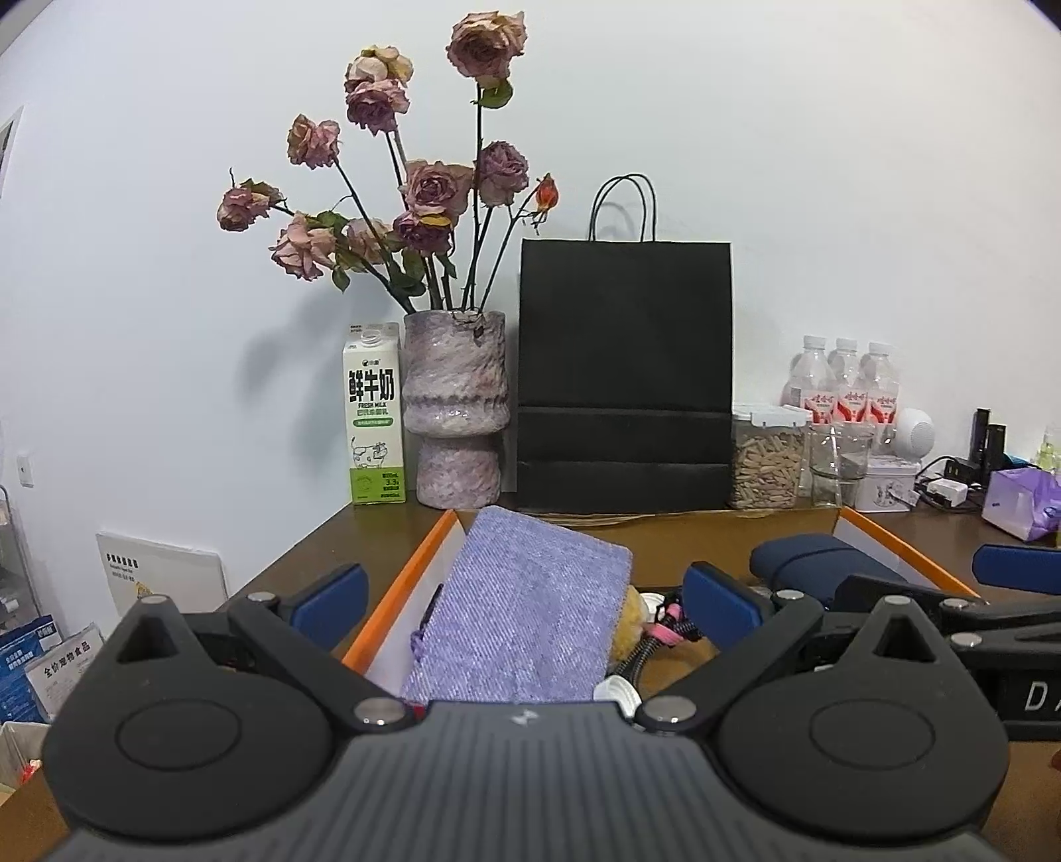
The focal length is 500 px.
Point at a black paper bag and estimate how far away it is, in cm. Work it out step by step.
Pixel: (624, 372)
Opposite edges: (517, 376), (733, 378)
Span in the image = √((733 - 517)² + (378 - 376)²) = 216 px
True span ≈ 25.4 cm
Depth = focal length × true span / span in the image = 500 × 25.4 / 216 = 58.8 cm
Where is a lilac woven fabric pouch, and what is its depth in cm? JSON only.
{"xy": [524, 617], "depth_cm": 23.8}
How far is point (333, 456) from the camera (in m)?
0.73
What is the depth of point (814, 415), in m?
0.59
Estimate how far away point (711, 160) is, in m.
0.60
